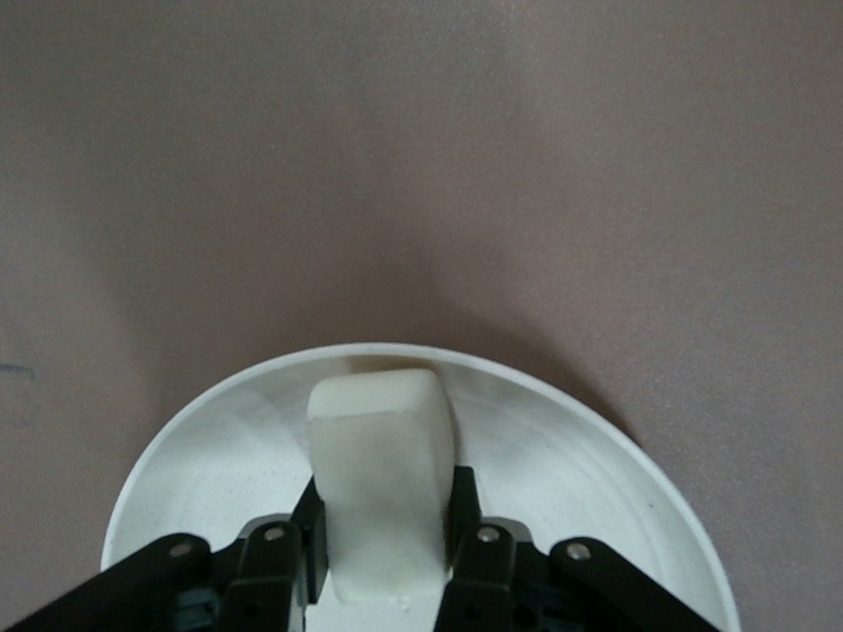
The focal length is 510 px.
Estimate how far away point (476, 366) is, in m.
0.145
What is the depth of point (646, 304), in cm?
14.8
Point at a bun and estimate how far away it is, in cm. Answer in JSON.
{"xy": [381, 481], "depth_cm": 13.2}
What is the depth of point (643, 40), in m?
0.135
